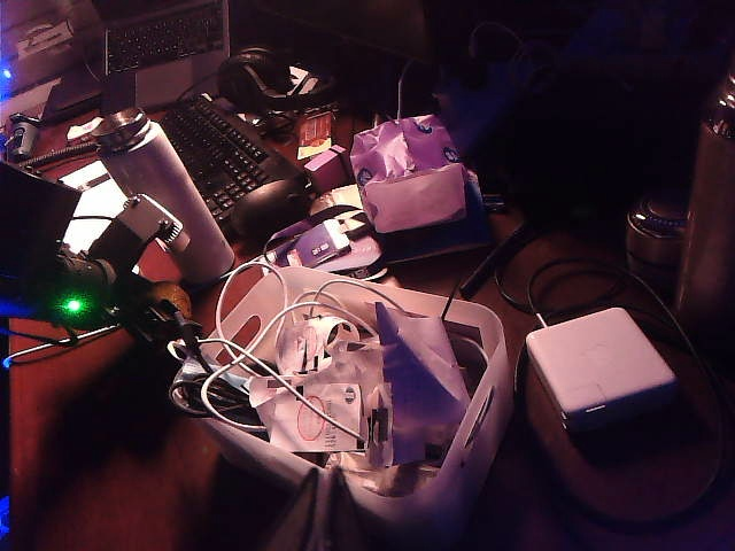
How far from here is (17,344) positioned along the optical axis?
24.47 inches

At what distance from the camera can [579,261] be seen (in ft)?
1.609

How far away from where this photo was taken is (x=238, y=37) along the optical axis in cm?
103.8

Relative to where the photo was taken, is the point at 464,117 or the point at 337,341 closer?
the point at 337,341

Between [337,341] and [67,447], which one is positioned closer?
[337,341]

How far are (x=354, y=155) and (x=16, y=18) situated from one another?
1.207m

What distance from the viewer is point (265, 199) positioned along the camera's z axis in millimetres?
635

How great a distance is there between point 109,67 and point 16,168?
86.7 centimetres

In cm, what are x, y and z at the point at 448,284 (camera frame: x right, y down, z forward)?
(7.3, 1.0, 51.5)

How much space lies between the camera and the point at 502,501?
35.2cm

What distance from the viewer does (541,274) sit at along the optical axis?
491mm

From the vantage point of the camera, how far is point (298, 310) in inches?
17.55

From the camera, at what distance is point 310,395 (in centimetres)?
36.3

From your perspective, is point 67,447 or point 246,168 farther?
point 246,168

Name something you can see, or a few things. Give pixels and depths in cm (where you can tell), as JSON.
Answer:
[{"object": "kiwi", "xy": [171, 296]}, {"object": "keyboard", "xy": [224, 149], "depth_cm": 79.7}]

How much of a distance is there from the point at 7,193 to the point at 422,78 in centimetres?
46.6

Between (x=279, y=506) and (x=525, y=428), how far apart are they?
191mm

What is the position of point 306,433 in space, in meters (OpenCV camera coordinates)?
(-0.045, 0.106, 0.347)
